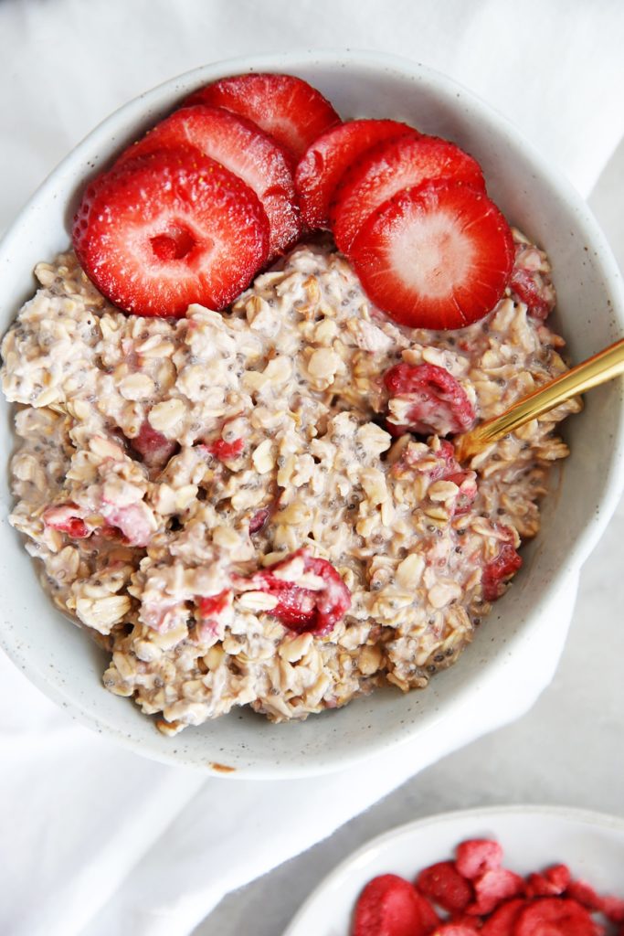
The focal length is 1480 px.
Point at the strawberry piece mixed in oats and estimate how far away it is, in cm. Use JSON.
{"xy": [427, 400], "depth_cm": 29.4}
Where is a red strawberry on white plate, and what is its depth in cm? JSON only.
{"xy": [169, 234], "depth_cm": 29.9}
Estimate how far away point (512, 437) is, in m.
0.304
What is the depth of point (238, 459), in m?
0.292
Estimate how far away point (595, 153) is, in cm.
36.8
